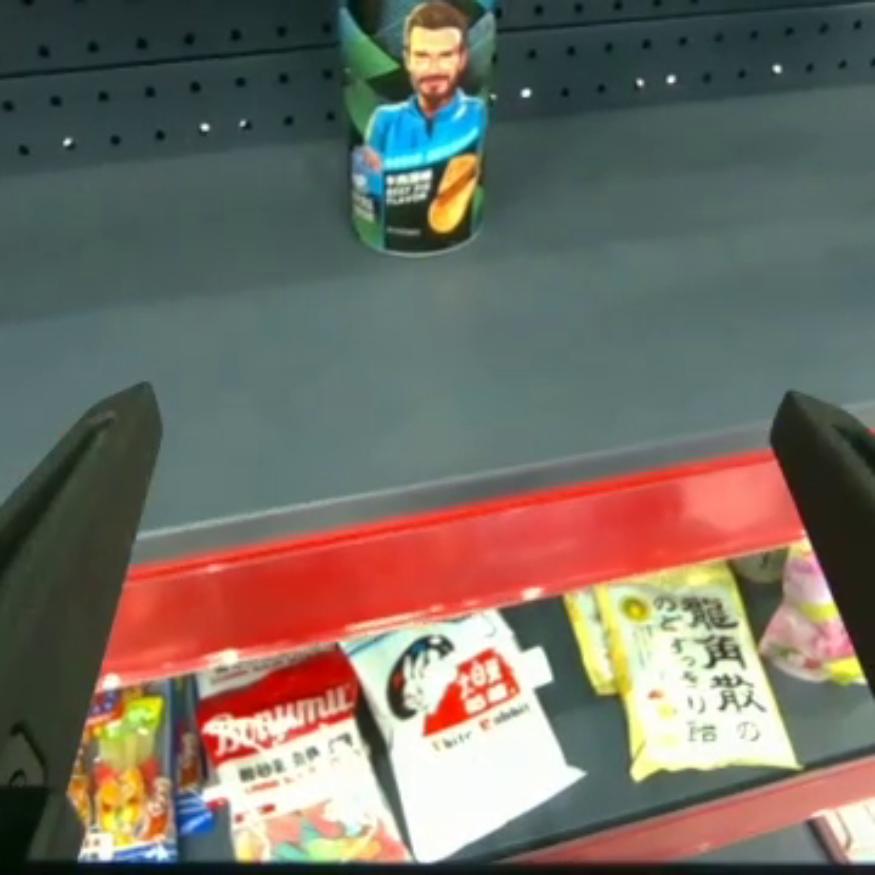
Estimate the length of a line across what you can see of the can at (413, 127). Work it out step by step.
True span ≈ 6.0 cm
Endpoints: (351, 127), (487, 127)
Span in the image = 487 - 351 = 136 px
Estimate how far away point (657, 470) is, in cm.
28.4
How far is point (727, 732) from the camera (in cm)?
63.2
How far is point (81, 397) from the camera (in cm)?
31.4
